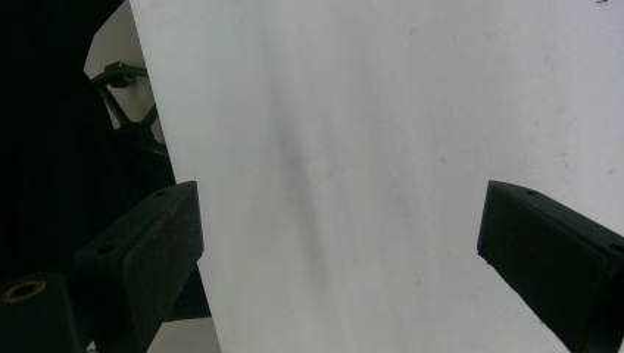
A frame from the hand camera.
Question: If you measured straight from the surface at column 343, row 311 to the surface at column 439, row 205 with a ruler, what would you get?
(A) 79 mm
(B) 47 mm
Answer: (A) 79 mm

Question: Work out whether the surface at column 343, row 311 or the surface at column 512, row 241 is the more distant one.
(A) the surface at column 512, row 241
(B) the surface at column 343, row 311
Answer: (B) the surface at column 343, row 311

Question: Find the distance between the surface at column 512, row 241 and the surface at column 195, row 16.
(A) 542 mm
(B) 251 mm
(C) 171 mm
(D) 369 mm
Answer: (C) 171 mm

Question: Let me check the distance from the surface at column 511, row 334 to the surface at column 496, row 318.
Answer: 12 mm

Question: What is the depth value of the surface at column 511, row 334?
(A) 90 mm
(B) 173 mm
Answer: (B) 173 mm

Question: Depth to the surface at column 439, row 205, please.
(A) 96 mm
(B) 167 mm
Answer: (B) 167 mm

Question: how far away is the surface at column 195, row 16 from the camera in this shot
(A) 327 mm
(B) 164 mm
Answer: (B) 164 mm

